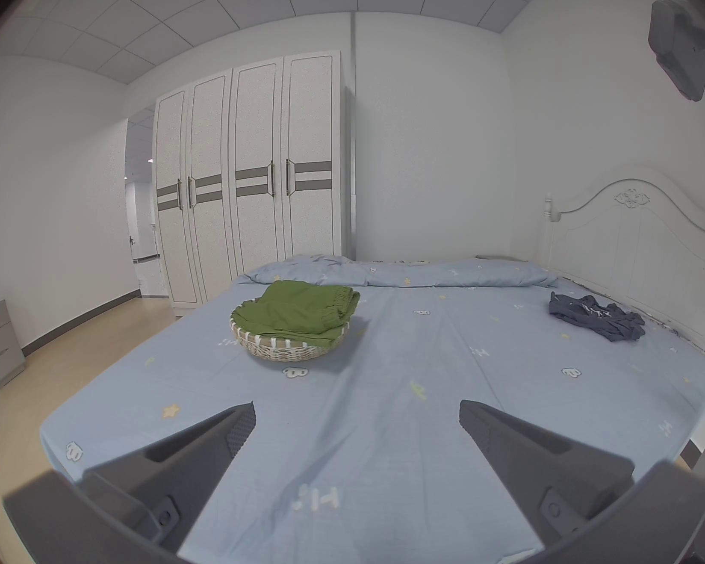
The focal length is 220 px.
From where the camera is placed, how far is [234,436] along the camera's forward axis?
0.071 metres

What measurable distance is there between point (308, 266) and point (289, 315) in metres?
0.714

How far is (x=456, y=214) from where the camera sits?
1862 millimetres

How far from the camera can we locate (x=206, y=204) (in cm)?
142.7

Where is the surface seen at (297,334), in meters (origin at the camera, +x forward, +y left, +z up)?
(0.379, 0.098, -0.092)

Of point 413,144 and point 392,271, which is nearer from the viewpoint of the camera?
point 392,271

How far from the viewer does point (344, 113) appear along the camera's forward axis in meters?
1.432

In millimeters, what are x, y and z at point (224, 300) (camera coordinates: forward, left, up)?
(810, 512, -69)

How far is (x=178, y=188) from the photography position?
4.574 feet

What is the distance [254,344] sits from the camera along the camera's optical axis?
1.266 feet

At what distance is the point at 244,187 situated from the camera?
139.1cm

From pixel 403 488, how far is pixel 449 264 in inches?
40.73

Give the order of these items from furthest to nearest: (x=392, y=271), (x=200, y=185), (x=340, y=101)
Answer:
(x=200, y=185), (x=340, y=101), (x=392, y=271)

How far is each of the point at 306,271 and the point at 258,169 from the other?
88.3 centimetres

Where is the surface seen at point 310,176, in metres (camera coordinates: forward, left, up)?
(1.365, 0.276, 0.687)

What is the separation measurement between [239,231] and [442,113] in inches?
77.52

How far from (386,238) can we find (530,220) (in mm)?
1293

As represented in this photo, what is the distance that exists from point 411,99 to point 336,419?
7.570ft

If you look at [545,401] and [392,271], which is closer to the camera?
[545,401]

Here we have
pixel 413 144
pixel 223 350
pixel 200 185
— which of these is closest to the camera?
pixel 223 350

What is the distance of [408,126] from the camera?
167.7 cm

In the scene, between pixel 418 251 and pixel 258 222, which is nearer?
pixel 258 222

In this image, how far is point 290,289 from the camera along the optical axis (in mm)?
585
